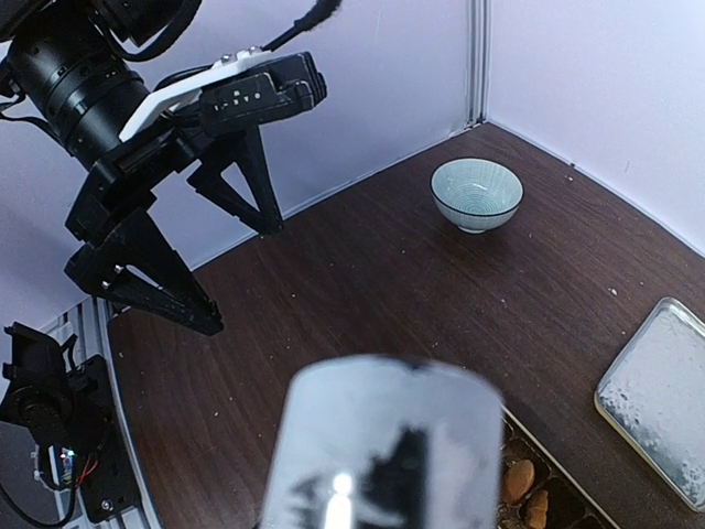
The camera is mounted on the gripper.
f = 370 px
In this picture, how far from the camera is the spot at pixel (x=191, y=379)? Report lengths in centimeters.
Its depth is about 35.7 centimeters.
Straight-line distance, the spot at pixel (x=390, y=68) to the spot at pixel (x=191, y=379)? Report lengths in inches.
That's roughly 19.7 inches.
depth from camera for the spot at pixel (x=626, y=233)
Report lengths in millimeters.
Somewhere near 420 millimeters.
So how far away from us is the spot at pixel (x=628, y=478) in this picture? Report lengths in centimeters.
Looks like 23.3 centimeters.
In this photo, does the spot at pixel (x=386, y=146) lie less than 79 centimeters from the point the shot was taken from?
Yes
